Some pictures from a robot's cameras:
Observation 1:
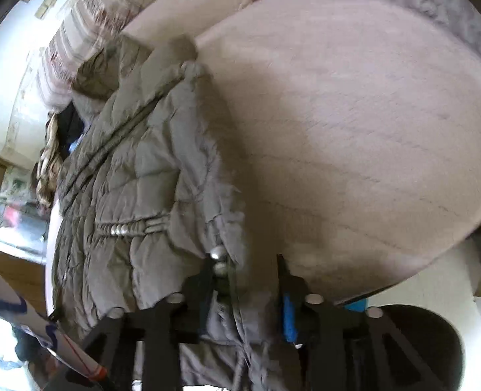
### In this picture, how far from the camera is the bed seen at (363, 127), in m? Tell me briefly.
Close to 0.115 m.

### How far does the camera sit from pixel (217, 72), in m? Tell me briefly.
Somewhere near 0.245 m.

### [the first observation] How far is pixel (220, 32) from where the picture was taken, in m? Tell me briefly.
It's about 0.344 m away.

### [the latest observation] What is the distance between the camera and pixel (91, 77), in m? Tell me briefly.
0.433 m, roughly.

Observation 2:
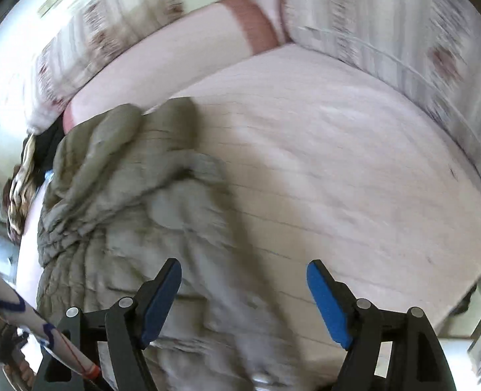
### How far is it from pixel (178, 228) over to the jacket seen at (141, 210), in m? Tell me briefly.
Around 0.085 m, point to point.

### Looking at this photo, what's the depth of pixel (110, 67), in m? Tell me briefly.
I'd estimate 0.470 m.

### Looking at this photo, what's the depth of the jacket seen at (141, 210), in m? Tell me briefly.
That's 0.256 m.

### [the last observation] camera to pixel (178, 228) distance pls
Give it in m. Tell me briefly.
About 0.210 m from the camera.

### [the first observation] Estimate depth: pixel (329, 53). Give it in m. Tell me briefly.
0.157 m from the camera.

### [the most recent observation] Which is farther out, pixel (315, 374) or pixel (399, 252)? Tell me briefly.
My answer is pixel (399, 252).

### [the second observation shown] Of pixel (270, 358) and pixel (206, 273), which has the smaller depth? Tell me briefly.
Pretty sure it's pixel (270, 358).

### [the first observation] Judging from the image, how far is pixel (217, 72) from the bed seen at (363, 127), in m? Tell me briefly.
Approximately 0.214 m.

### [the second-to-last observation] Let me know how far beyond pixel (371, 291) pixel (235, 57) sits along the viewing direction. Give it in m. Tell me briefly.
by 0.159 m

